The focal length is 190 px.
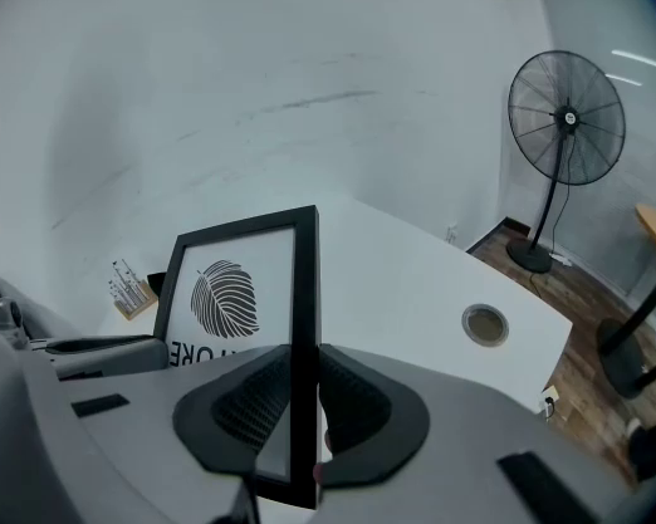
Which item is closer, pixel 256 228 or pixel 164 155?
pixel 256 228

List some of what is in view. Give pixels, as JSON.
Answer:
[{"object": "floor fan", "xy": [563, 135]}, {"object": "round cable grommet", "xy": [484, 324]}]

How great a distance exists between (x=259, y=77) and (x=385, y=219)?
0.470 metres

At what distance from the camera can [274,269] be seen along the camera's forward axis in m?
0.129

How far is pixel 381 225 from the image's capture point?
45.6cm

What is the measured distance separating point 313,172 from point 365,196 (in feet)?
0.683

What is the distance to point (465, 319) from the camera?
0.234m

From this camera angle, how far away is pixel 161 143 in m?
0.288

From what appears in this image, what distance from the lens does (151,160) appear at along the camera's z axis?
0.292 meters

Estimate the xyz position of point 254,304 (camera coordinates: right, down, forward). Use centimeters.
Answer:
(-5.1, 3.0, 12.5)

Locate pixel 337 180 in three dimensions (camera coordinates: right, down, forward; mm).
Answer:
(32, -247, 549)

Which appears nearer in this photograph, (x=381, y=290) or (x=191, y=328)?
(x=191, y=328)

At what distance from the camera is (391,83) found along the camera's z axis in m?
0.456

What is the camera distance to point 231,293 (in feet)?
0.421

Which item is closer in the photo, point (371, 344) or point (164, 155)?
point (371, 344)

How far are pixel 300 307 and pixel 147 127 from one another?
1.697 ft

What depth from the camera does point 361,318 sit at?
0.270 metres

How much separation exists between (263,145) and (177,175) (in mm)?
223
